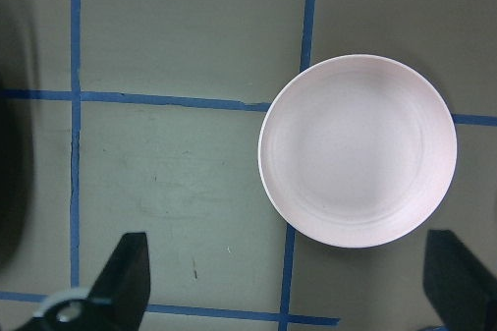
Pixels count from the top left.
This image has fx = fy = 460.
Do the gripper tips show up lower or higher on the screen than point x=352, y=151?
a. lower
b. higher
a
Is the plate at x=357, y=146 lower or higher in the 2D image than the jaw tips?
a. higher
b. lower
a
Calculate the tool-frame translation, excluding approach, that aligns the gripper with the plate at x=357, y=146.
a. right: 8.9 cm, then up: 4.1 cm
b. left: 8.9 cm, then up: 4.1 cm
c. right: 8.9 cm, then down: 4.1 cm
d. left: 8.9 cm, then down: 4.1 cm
c
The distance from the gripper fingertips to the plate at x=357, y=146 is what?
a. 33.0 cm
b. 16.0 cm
a
